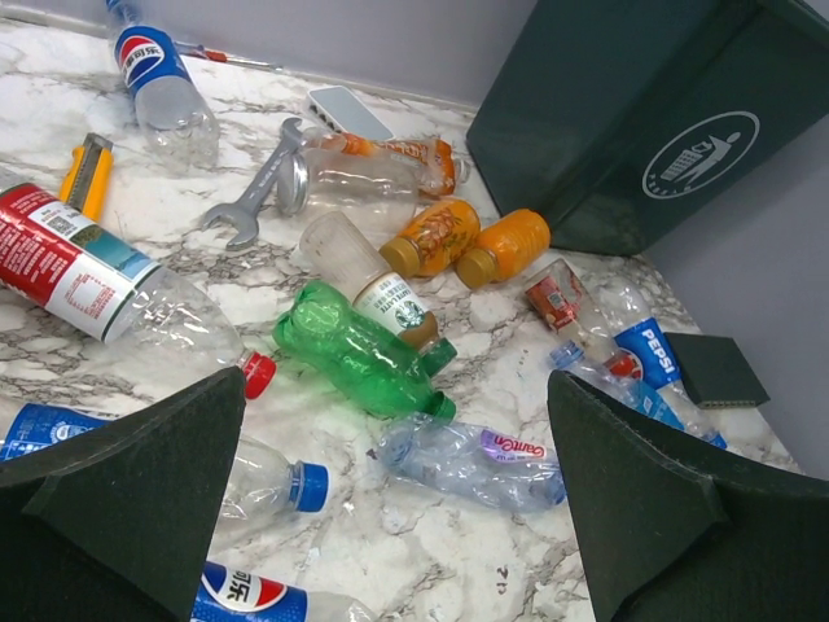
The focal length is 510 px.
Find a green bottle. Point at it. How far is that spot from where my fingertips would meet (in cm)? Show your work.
Where the fingertips would meet: at (395, 381), depth ≈ 14.9 cm
Green bottle: at (369, 363), depth ≈ 38.6 cm
Forward = object depth - fingertip depth = 38.6 - 14.9 = 23.7 cm
Right of the fingertips ≈ -3.1 cm
Down from the fingertips ≈ 1.6 cm
Total distance = √(forward² + right² + down²) = √(23.7² + (-3.1)² + 1.6²) = 24.0 cm
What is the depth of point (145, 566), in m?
0.10
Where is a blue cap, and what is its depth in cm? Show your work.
Pixel: (312, 493)
Opposite edges: (312, 464), (312, 512)
Size in pixels = 512 - 464 = 48 px
Real size ≈ 2.9 cm
Distance = focal length · real size / size in pixels = 510 · 2.9 / 48 = 30.8 cm
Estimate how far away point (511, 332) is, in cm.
55.4
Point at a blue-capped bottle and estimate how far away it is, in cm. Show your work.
Pixel: (176, 122)
Opposite edges: (133, 96), (184, 69)
Size in pixels = √((184 - 133)² + (96 - 69)²) = 58 px
Real size ≈ 5.2 cm
Distance = focal length · real size / size in pixels = 510 · 5.2 / 58 = 45.7 cm
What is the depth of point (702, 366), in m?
0.65
